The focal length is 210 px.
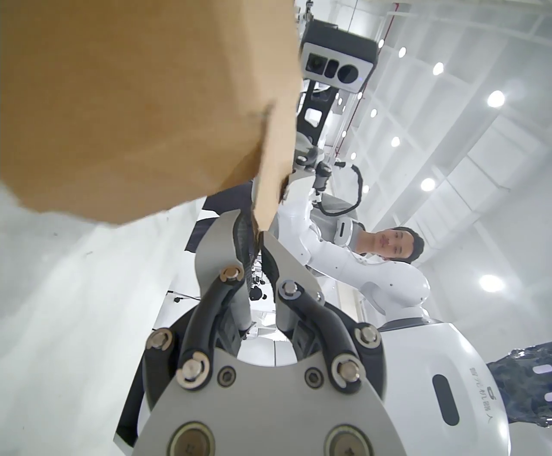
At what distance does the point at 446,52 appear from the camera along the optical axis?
3814 mm

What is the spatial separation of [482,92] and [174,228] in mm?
5711

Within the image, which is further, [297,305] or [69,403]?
[69,403]

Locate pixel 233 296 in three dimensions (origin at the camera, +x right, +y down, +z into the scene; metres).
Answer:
(-0.015, 0.027, 0.087)

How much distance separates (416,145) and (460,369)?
592.1cm

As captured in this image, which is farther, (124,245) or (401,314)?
(401,314)

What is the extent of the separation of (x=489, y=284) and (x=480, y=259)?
45.1 cm

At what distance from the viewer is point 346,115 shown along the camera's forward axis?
21.675 feet

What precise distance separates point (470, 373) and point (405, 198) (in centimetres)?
591.9

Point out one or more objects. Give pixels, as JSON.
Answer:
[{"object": "carton", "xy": [266, 181]}]

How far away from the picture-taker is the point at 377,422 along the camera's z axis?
4.8 centimetres

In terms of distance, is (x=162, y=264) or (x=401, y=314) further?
(x=401, y=314)

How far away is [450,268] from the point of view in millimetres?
3934

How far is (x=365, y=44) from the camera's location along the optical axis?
0.518ft

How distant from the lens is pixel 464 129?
12.557ft

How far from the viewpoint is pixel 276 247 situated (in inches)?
4.60

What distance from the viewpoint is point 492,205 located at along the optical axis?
3216mm

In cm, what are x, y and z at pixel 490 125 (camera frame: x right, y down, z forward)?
(403.2, -195.1, 338.9)
